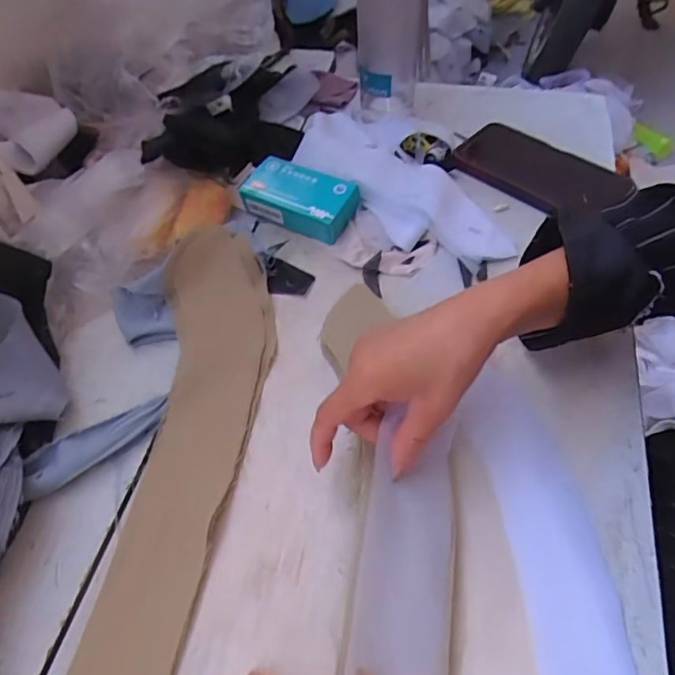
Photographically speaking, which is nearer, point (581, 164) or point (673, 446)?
point (673, 446)

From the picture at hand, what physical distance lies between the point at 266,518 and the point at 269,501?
1.1 centimetres

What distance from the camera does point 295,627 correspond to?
12.08 inches

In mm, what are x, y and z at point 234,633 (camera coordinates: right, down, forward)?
(-61, 175, 305)

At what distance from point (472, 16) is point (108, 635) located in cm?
162.3

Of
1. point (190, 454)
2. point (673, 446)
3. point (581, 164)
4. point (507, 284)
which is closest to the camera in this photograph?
point (507, 284)

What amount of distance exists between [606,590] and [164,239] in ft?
1.371

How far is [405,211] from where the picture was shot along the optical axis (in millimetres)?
480

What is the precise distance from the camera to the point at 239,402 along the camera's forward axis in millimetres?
392

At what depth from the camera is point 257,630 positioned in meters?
0.306

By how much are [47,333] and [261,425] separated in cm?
19.1

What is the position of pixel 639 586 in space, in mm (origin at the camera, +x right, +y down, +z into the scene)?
(179, 148, 307)

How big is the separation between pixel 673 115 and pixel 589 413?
1566mm

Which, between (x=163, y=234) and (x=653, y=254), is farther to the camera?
(x=163, y=234)

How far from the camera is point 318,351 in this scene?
0.419m

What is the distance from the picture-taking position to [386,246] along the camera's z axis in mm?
473

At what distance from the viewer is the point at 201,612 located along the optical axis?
31.0 cm

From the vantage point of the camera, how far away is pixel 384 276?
0.459 metres

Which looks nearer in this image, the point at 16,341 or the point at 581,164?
the point at 16,341

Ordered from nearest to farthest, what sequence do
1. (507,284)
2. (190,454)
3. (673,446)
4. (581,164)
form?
(507,284) → (190,454) → (673,446) → (581,164)

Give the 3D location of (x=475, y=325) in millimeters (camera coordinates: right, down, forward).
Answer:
(79, -7, 296)

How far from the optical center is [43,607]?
0.316 m

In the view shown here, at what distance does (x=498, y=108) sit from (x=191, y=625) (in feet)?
1.899
